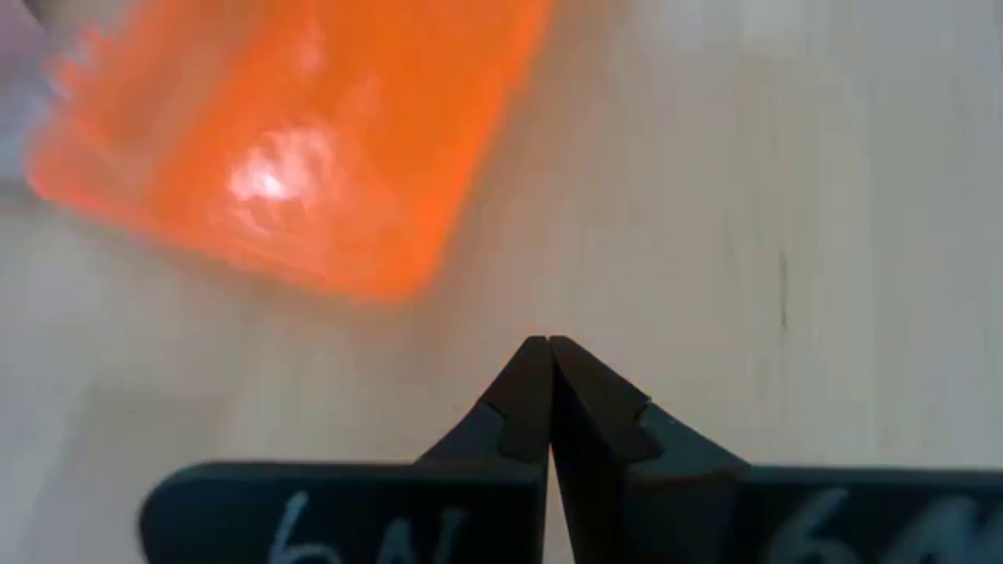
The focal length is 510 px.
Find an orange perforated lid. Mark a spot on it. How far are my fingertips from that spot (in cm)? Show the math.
Where the fingertips would meet: pixel (546, 371), depth ~ 10.9 cm
Orange perforated lid: pixel (270, 127), depth ~ 19.3 cm
Forward = object depth - fingertip depth = 19.3 - 10.9 = 8.4 cm
Right of the fingertips ~ -9.6 cm
Down from the fingertips ~ -7.8 cm
Total distance = sqrt(forward**2 + right**2 + down**2) = sqrt(8.4**2 + (-9.6)**2 + (-7.8)**2) = 15.0 cm
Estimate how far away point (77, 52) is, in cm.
21.0
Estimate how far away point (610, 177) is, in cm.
18.0
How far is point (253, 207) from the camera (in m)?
0.181
